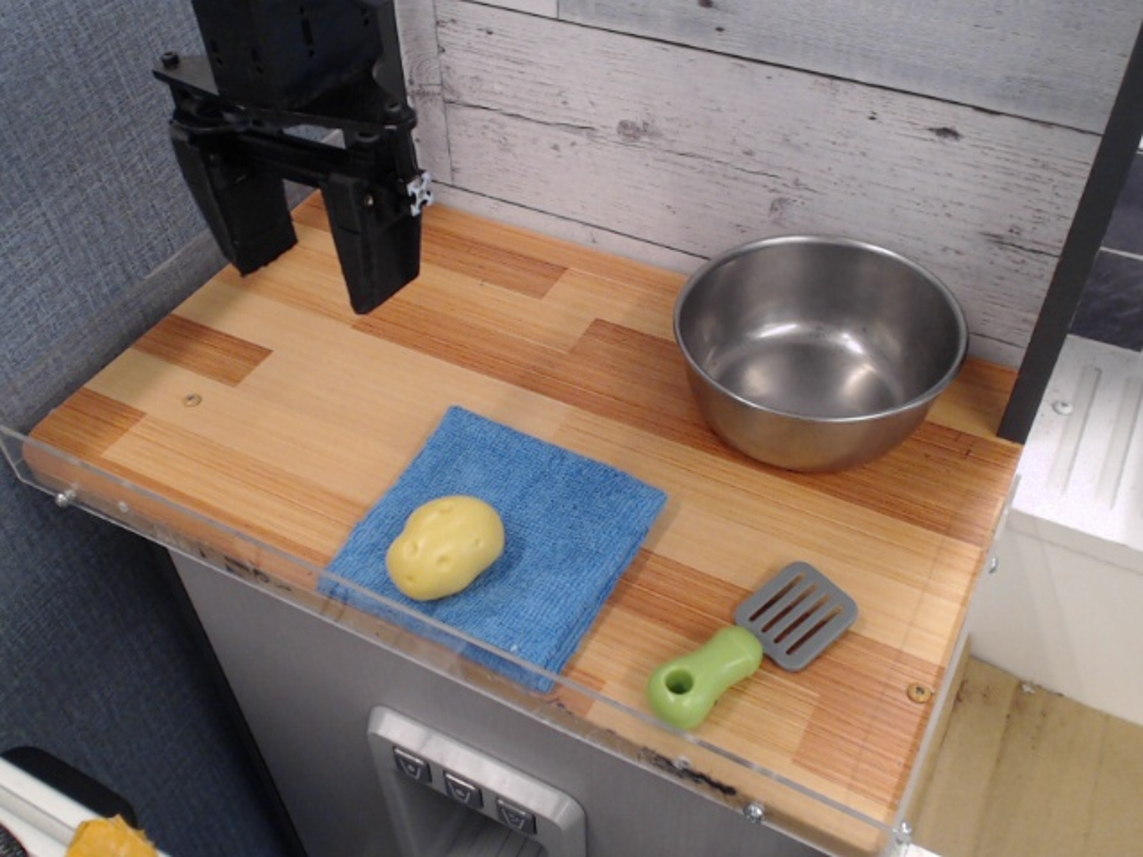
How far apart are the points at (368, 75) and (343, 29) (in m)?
0.015
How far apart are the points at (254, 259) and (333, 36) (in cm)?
8.8
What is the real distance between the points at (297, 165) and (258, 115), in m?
0.021
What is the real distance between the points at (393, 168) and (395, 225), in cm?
3.2
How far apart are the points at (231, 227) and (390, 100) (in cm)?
8.2
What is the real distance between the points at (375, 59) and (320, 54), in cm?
2.4
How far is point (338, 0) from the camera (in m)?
0.313
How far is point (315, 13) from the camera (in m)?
0.308
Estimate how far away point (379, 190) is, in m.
0.315
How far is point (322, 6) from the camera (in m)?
0.309
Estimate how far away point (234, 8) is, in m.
0.294
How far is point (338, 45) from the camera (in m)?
0.319
